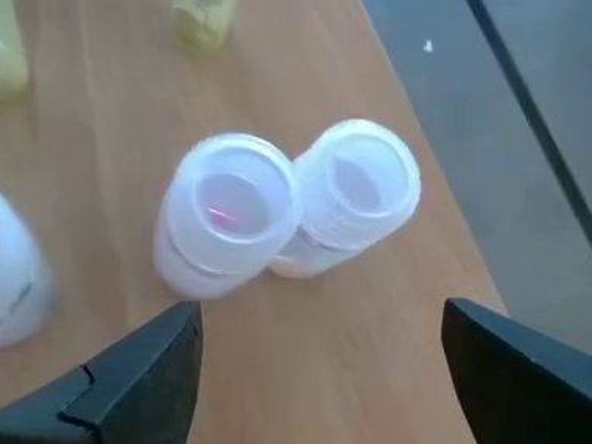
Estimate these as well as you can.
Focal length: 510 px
[request] Which direction, right or left, in the image should the white cap located at column 229, row 218 be carried to place it onto the bottle located at column 357, row 175?
[reply] Right.
[request] Counting items across the picture from one side, which side, left or right, should you count from for the bottle located at column 357, row 175 to be counted before the white cap located at column 229, row 218?
[reply] Right.
